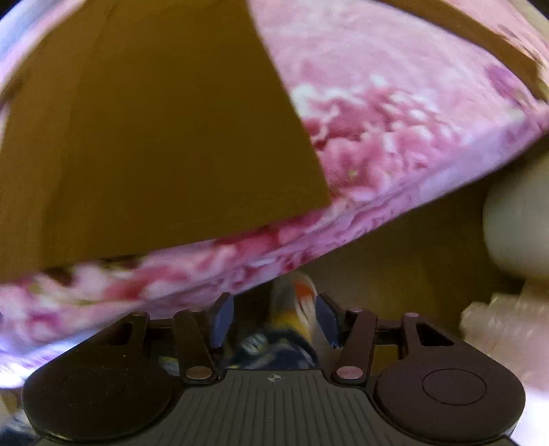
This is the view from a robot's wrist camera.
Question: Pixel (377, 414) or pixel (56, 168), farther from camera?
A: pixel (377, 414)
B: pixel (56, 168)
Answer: B

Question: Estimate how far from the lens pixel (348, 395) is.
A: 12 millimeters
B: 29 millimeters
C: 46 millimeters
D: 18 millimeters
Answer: C

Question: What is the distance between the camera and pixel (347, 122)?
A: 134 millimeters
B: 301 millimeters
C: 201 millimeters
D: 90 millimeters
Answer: C

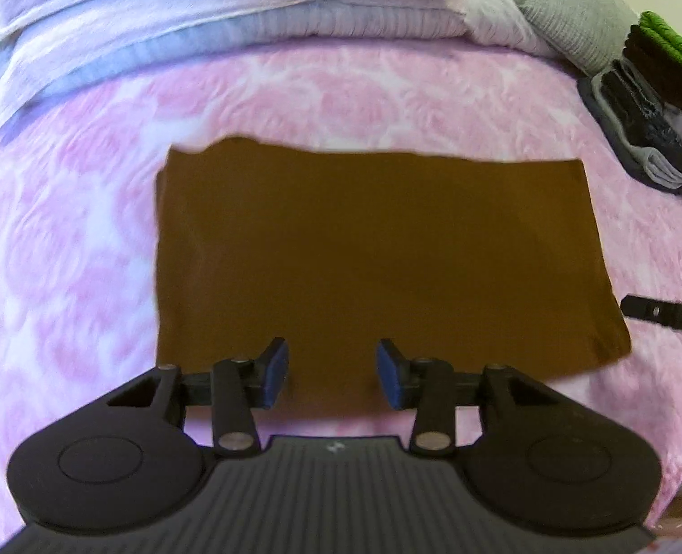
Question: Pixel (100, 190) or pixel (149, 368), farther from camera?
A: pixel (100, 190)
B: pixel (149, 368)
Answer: A

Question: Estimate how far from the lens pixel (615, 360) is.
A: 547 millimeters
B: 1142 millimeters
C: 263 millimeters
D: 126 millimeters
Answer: C

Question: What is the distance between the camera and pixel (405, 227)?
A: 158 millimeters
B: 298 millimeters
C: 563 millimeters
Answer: B

